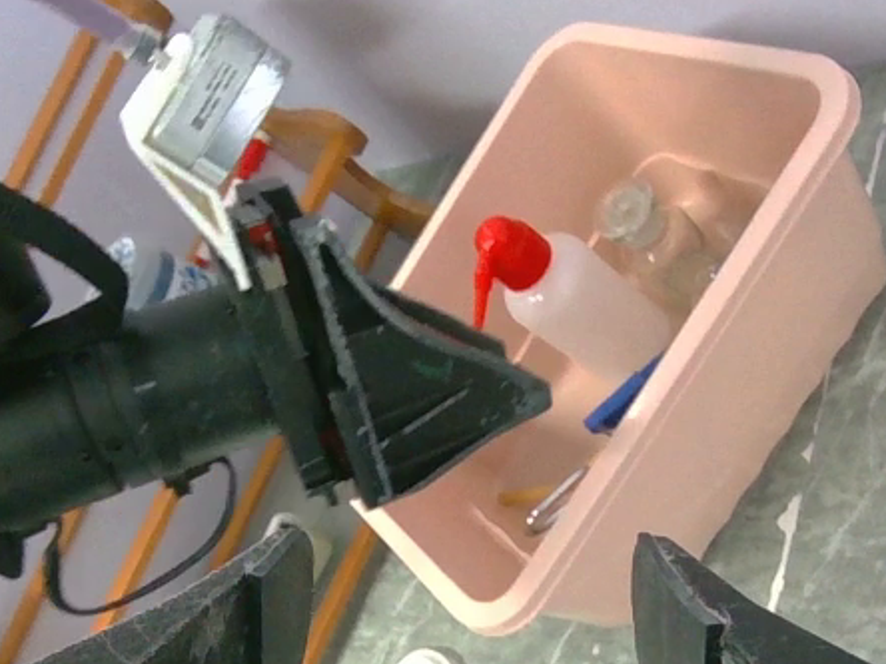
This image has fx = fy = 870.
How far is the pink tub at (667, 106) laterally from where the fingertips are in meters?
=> right by 0.095
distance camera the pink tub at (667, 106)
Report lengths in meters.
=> 0.483
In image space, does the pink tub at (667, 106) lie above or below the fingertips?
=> above
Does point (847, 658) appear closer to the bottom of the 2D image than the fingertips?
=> yes
